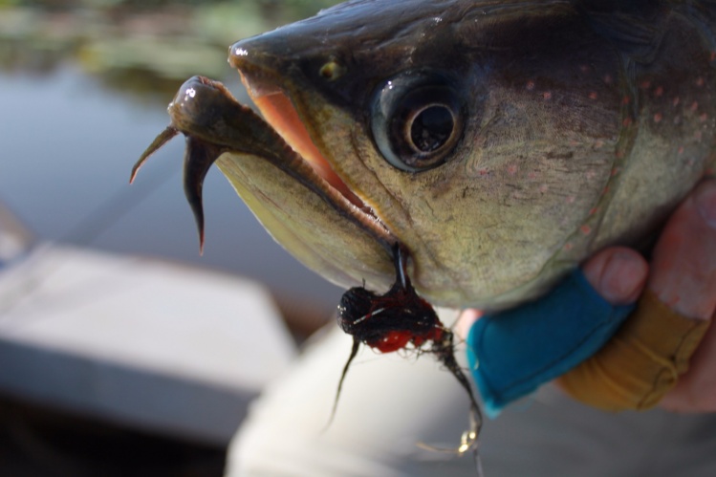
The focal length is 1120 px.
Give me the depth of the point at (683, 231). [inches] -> Estimated at 11.6 inches.
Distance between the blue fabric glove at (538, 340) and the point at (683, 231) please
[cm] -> Straight line: 4.9 centimetres.
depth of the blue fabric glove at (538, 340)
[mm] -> Estimated at 310 millimetres.
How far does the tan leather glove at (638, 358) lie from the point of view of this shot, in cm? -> I'd estimate 31.0 centimetres.
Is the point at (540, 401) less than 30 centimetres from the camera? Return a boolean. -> False
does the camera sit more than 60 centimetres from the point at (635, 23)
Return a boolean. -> False
